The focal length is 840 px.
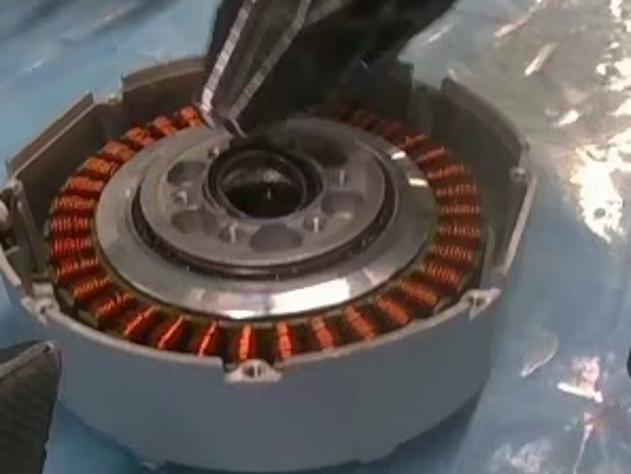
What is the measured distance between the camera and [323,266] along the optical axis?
0.410 ft

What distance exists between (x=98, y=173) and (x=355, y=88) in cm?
5.0

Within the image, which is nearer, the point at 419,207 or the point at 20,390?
the point at 20,390

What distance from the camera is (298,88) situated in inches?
5.31

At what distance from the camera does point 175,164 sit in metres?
0.14

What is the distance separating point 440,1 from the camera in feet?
0.47

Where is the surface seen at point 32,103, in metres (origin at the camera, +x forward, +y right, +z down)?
(0.221, -0.075, -0.036)

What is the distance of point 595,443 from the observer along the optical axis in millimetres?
132

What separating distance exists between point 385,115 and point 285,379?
0.224 ft

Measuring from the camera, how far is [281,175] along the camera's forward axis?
143 millimetres

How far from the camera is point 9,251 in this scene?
0.13 meters

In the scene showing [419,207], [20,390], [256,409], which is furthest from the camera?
[419,207]

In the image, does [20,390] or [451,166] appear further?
[451,166]

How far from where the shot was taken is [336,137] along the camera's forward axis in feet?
0.48

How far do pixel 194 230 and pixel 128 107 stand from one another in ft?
0.14

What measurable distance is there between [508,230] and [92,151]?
0.08 metres

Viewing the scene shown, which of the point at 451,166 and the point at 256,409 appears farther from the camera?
the point at 451,166

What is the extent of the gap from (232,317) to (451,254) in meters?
0.04

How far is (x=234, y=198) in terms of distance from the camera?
0.14m

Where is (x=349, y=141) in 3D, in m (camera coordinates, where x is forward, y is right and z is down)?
(0.148, 0.006, -0.016)

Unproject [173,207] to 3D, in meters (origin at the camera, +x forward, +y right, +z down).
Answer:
(0.134, -0.023, -0.005)

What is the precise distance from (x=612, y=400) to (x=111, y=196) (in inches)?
3.54

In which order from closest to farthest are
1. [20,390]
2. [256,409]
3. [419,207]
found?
[20,390], [256,409], [419,207]
